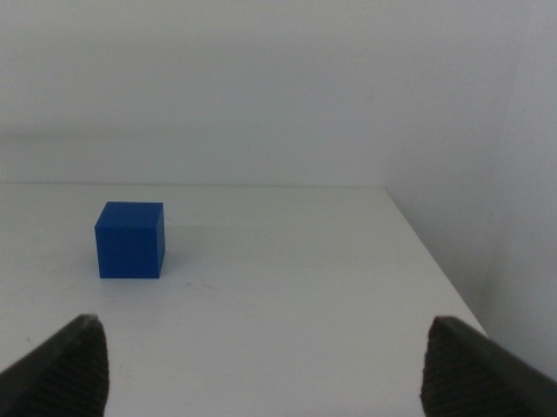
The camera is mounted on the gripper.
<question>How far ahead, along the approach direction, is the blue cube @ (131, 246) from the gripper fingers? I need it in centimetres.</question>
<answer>about 31.0 centimetres</answer>
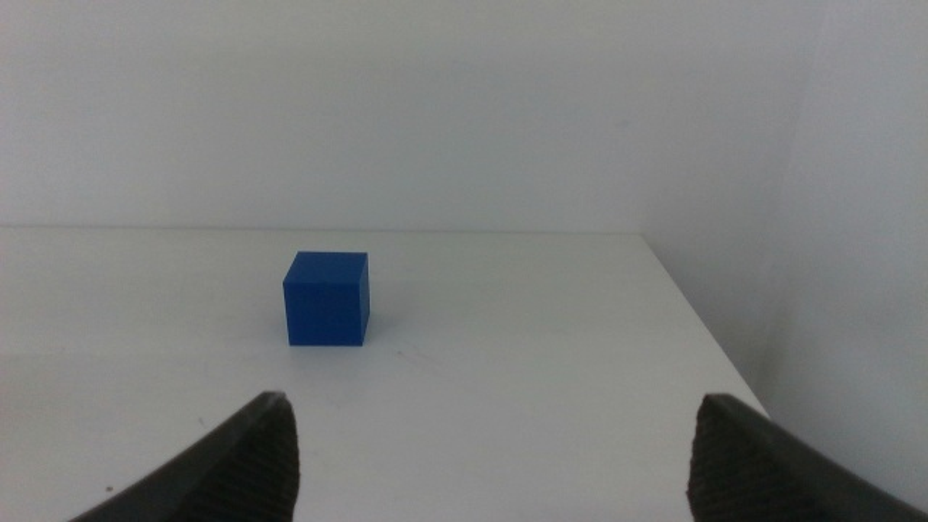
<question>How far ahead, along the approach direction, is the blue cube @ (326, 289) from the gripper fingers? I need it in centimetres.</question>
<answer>about 30.7 centimetres</answer>
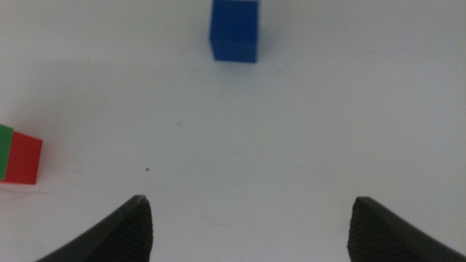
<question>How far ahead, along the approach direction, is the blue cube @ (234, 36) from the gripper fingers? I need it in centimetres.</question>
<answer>about 23.7 centimetres</answer>
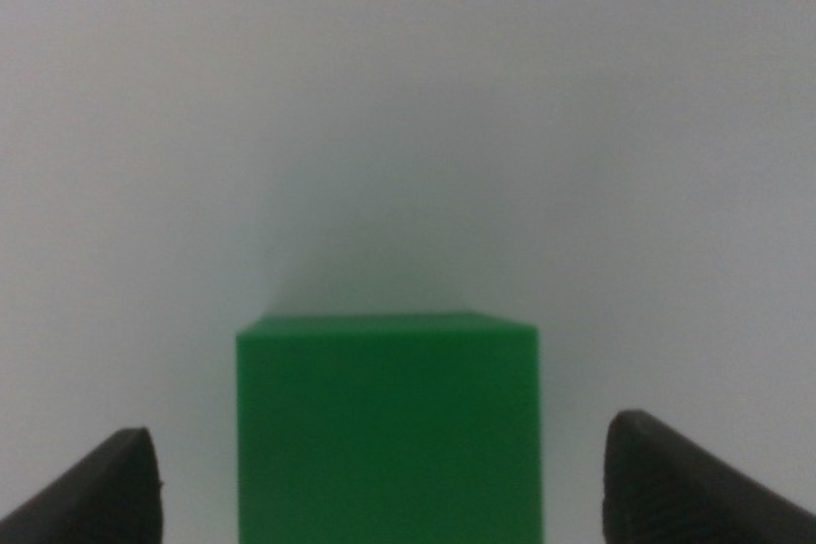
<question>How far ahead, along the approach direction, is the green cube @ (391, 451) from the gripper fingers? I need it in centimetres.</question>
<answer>about 1.4 centimetres</answer>
